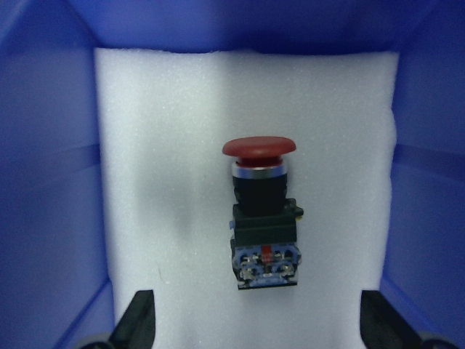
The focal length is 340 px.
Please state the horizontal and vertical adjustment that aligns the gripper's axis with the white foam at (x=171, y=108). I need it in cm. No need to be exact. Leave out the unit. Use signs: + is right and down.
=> -5, -9
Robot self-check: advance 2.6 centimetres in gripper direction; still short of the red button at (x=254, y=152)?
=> Nope
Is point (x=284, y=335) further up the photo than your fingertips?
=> Nope
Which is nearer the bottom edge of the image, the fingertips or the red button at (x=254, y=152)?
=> The fingertips
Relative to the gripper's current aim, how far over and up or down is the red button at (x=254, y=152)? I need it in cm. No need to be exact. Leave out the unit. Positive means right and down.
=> +0, -7
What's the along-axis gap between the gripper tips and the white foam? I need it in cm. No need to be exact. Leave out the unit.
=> 4
